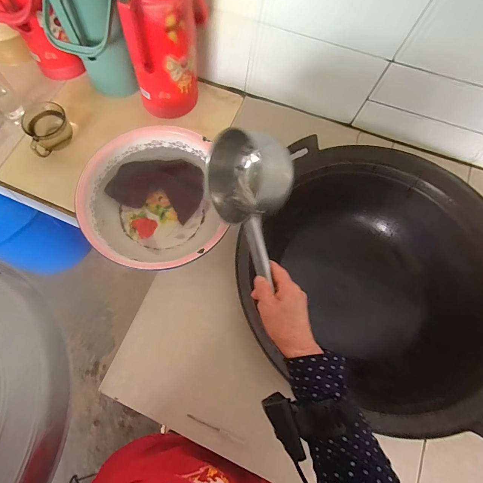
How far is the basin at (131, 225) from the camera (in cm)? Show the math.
Edges: (78, 225), (229, 226)
Physical size ≈ 33.4 cm
Apparent size = √((229 - 78)² + (226 - 225)²) = 151 px
Focal length ≈ 290 px
Depth = focal length × physical size / apparent size = 290 × 33.4 / 151 = 64.1 cm
